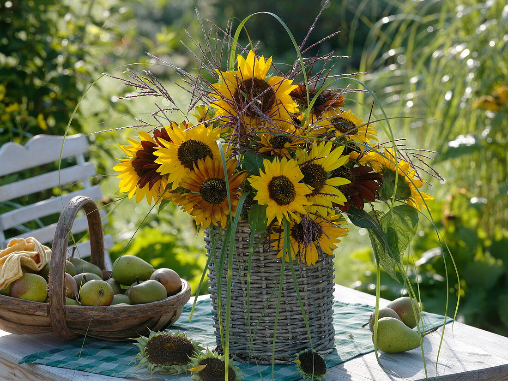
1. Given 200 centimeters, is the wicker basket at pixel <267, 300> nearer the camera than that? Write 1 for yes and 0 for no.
1
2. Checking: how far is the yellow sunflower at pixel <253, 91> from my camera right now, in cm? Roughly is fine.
About 135 centimeters.
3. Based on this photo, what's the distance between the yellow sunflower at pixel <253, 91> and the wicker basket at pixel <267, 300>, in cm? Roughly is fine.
approx 35 centimeters
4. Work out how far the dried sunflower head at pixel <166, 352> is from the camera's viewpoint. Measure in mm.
1413 millimeters.
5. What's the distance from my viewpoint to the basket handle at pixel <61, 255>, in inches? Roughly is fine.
About 57 inches from the camera.
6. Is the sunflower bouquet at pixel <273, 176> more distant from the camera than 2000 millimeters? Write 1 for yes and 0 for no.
0
